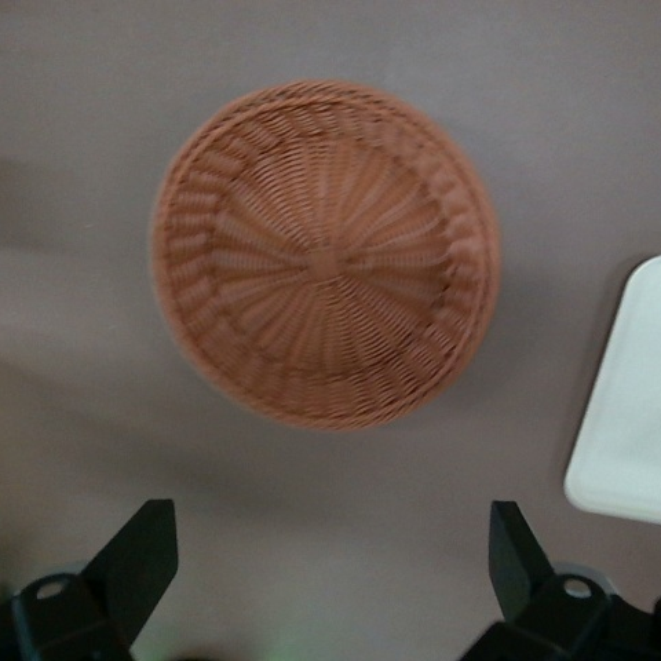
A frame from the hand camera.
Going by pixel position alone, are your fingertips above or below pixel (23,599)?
above
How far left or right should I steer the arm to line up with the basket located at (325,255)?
left by 3.3 cm
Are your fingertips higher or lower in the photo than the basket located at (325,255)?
lower
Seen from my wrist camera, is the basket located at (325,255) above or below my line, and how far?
up by 7.2 cm
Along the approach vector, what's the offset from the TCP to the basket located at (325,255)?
approximately 34.0 cm
